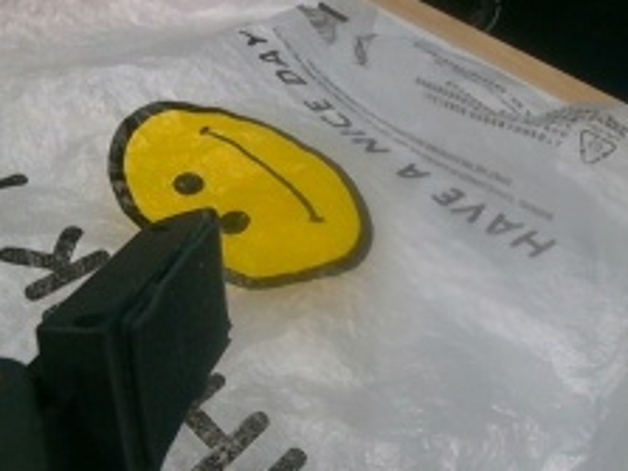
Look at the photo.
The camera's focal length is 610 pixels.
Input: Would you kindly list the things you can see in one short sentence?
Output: A white plastic bag with a yellow smiley face and black lettering lies on a surface with a light wood-coloured edge, with a dark gripper part in front.
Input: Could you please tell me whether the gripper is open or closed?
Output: Unclear; only part is visible.
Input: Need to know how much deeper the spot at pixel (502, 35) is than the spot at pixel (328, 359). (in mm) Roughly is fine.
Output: about 1758 millimeters
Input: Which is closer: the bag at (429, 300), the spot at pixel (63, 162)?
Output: the bag at (429, 300)
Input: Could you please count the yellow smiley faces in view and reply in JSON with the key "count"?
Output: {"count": 1}
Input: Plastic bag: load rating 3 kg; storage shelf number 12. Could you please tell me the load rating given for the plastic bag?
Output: 3 kg
